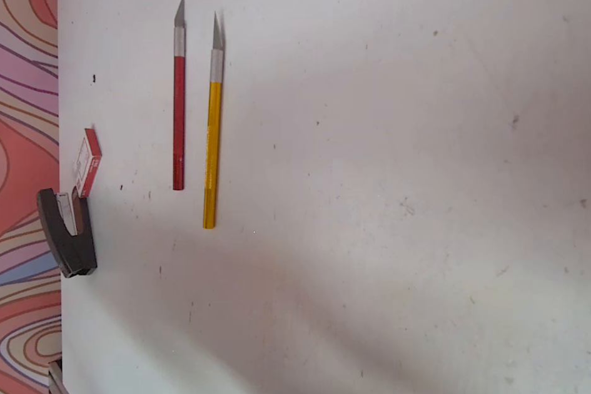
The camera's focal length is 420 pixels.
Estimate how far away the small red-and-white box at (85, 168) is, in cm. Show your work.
Real size ≈ 7.3 cm
Endpoints: (78, 194), (95, 133)
Size in the image = sqrt((95 - 78)^2 + (194 - 133)^2) = 63 px
Depth = focal length * real size / size in the image = 420 * 7.3 / 63 = 48.7 cm
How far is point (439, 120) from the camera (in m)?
0.173
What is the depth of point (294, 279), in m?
0.240
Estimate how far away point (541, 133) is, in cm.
14.5
